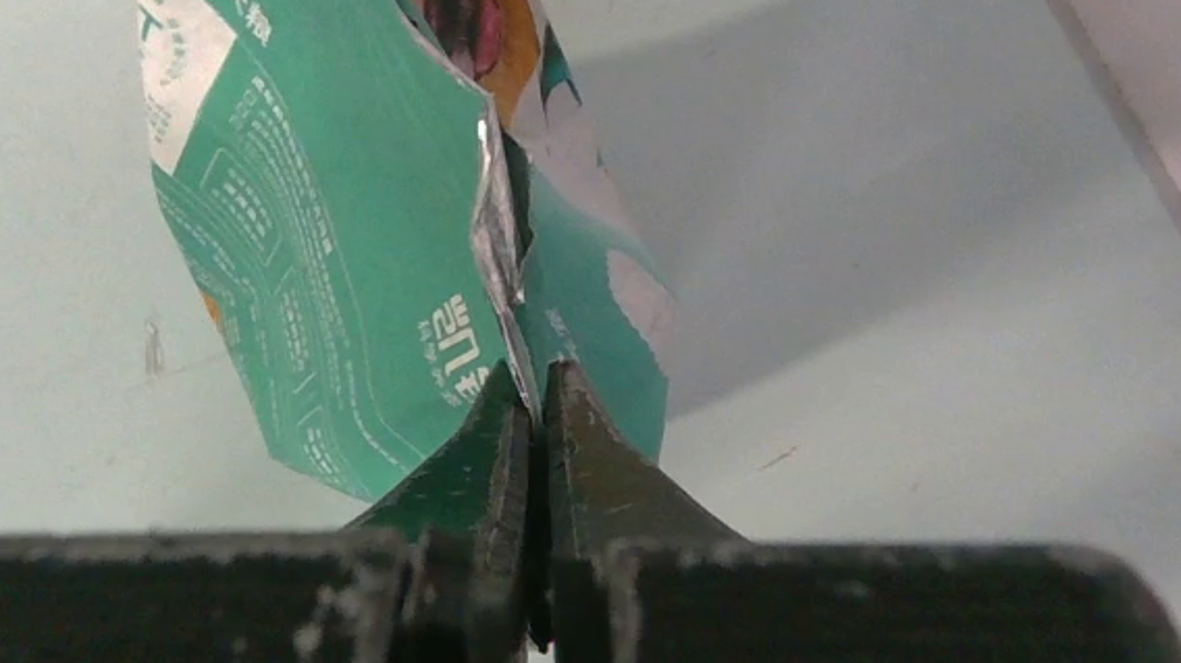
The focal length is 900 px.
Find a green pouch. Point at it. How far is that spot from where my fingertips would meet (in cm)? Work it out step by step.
Where the fingertips would meet: pixel (537, 381), depth ≈ 14.9 cm
Green pouch: pixel (408, 242), depth ≈ 17.8 cm
Forward = object depth − fingertip depth = 17.8 − 14.9 = 2.9 cm
Right of the fingertips ≈ -2.6 cm
Down from the fingertips ≈ -2.4 cm
Total distance = √(forward² + right² + down²) = √(2.9² + (-2.6)² + (-2.4)²) = 4.6 cm
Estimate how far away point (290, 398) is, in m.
0.26
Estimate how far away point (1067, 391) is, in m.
0.54
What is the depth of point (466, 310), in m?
0.17
